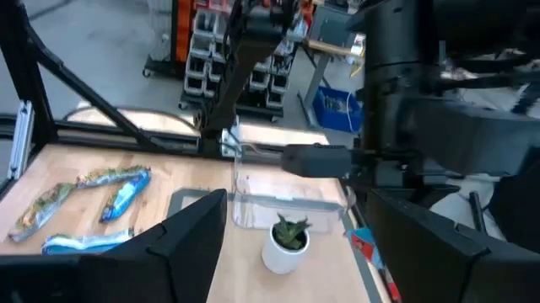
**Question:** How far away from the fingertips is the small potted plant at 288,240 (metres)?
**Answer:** About 0.402 m from the small potted plant at 288,240.

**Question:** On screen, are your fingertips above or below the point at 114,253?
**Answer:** The fingertips appear above the point at 114,253 in the photo.

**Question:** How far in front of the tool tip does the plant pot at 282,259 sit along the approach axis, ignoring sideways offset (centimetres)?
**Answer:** 29.0 cm ahead.

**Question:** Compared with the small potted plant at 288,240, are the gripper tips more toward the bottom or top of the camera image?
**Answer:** The gripper tips are nearer the top of the camera image than the small potted plant at 288,240.

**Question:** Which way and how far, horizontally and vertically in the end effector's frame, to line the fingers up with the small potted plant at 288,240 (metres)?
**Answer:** To center the small potted plant at 288,240 on the tool axis, the gripper moves 0.019 m to the right and 0.261 m down.

